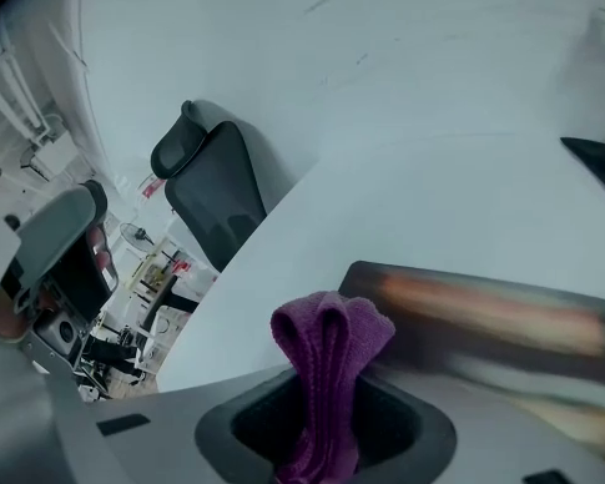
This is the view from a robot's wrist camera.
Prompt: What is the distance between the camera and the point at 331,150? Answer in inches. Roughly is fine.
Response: 18

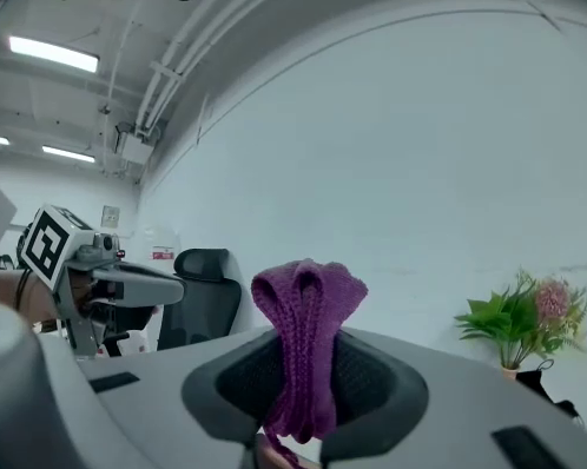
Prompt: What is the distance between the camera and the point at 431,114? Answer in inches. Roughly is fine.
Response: 15

